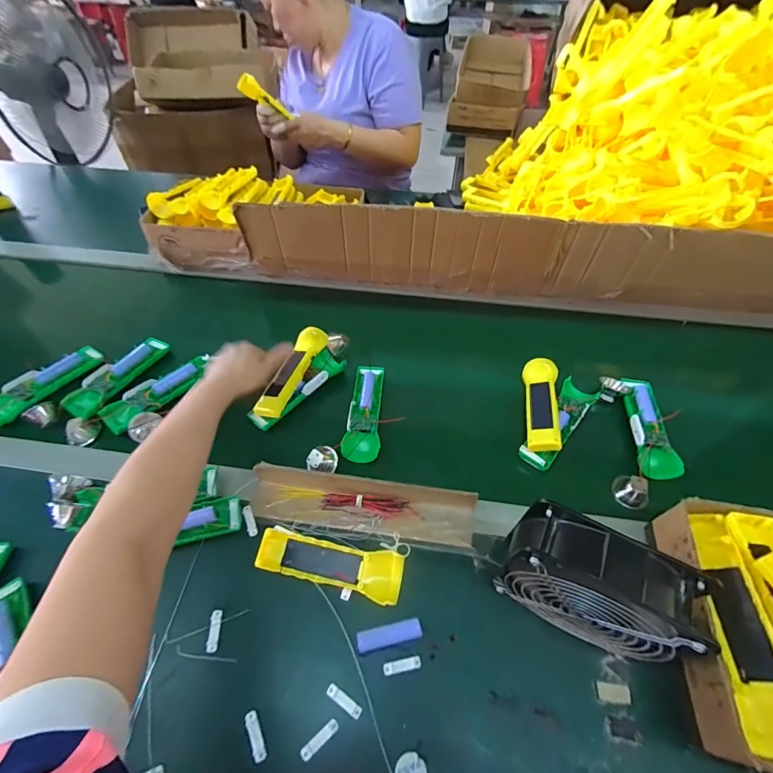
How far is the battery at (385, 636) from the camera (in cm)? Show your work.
Endpoints: (356, 644), (421, 626)
Physical size ≈ 7.0 cm
Apparent size = √((421 - 356)² + (644 - 626)²) = 67 px
Focal length ≈ 390 px
Depth = focal length · physical size / apparent size = 390 · 7.0 / 67 = 40.7 cm
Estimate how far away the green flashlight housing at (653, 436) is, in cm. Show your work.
Endpoints: (639, 380), (664, 481)
Physical size ≈ 14.7 cm
Apparent size = √((664 - 639)² + (481 - 380)²) = 104 px
Depth = focal length · physical size / apparent size = 390 · 14.7 / 104 = 55.1 cm
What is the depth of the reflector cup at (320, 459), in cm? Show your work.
Endpoints: (305, 460), (338, 460)
Physical size ≈ 4.3 cm
Apparent size = 338 - 305 = 33 px
Depth = focal length · physical size / apparent size = 390 · 4.3 / 33 = 50.8 cm
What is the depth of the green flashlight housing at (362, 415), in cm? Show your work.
Endpoints: (364, 367), (359, 463)
Physical size ≈ 14.1 cm
Apparent size = √((364 - 359)² + (463 - 367)²) = 96 px
Depth = focal length · physical size / apparent size = 390 · 14.1 / 96 = 57.3 cm
